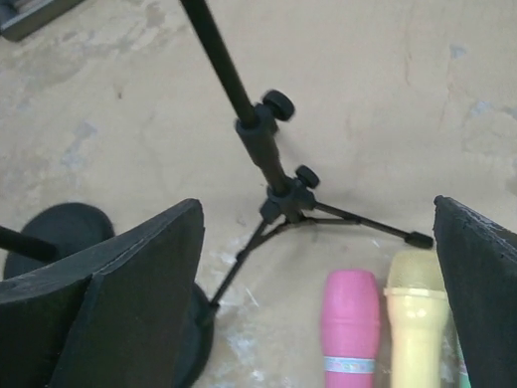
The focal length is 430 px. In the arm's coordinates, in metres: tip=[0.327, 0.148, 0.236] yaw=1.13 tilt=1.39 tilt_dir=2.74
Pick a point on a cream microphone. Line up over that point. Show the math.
Cream microphone: at (416, 293)
Going straight down, the gripper lands at: (377, 332)
Gap right in the picture ≈ 0.031 m
Gap up in the picture ≈ 0.021 m
Picture right, in the arm's axes = (cos(yaw), sin(yaw)) = (cos(1.13), sin(1.13)) = (0.427, 0.904)
Picture up, in the arm's axes = (-sin(yaw), cos(yaw)) = (-0.904, 0.427)
Move = gap right × picture right + gap up × picture up = 0.031 × (0.427, 0.904) + 0.021 × (-0.904, 0.427) = (-0.006, 0.037) m
Goal = tip + move = (0.327, 0.148) + (-0.006, 0.037) = (0.321, 0.185) m
Length of the move = √((-0.006)² + 0.037²) = 0.037 m
Already lined up (within 0.02 m)? 0.037 ≥ 0.02, so no
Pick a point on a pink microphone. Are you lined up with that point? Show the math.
Pink microphone: at (351, 293)
Going straight down, the gripper lands at: (377, 332)
Gap right in the picture ≈ -0.015 m
Gap up in the picture ≈ 0.025 m
Picture right, in the arm's axes = (cos(yaw), sin(yaw)) = (cos(1.13), sin(1.13)) = (0.427, 0.904)
Picture up, in the arm's axes = (-sin(yaw), cos(yaw)) = (-0.904, 0.427)
Move = gap right × picture right + gap up × picture up = -0.015 × (0.427, 0.904) + 0.025 × (-0.904, 0.427) = (-0.029, -0.003) m
Goal = tip + move = (0.327, 0.148) + (-0.029, -0.003) = (0.298, 0.145) m
Length of the move = √((-0.029)² + (-0.003)²) = 0.029 m
Lined up (within 0.02 m)? 0.029 ≥ 0.02, so no
